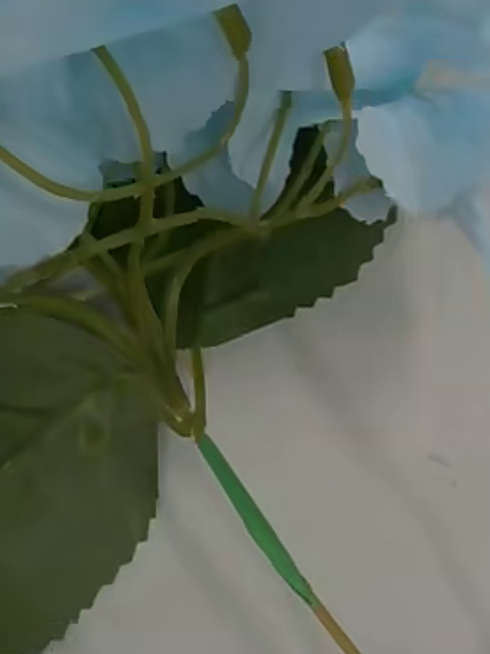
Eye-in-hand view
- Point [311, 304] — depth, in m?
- 0.173m
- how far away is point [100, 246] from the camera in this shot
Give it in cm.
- 15.7cm
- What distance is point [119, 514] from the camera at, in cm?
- 17.6cm
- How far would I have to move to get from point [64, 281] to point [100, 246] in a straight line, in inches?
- 0.6in
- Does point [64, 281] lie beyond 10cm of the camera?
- Yes
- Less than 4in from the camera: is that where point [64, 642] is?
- No
